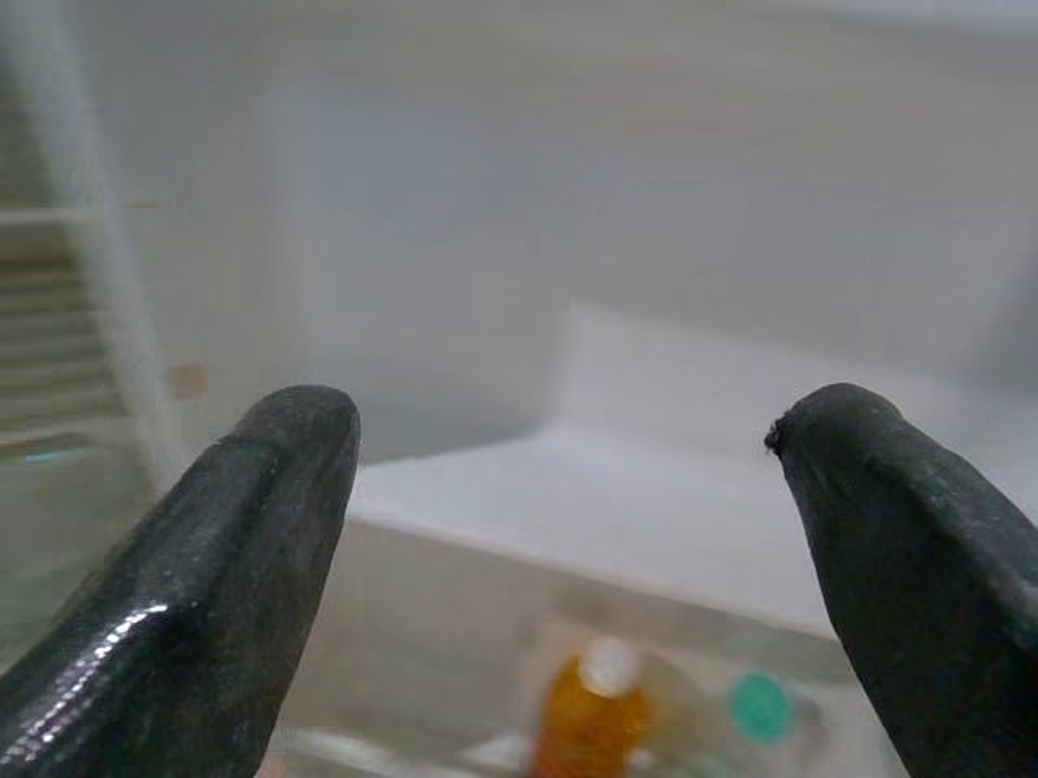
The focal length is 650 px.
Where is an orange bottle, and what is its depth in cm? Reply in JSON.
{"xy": [596, 717], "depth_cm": 35.9}
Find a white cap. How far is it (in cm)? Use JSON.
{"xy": [610, 663], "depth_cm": 34.8}
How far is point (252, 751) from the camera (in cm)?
6.7
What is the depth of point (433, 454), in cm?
27.2
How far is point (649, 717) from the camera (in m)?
0.356
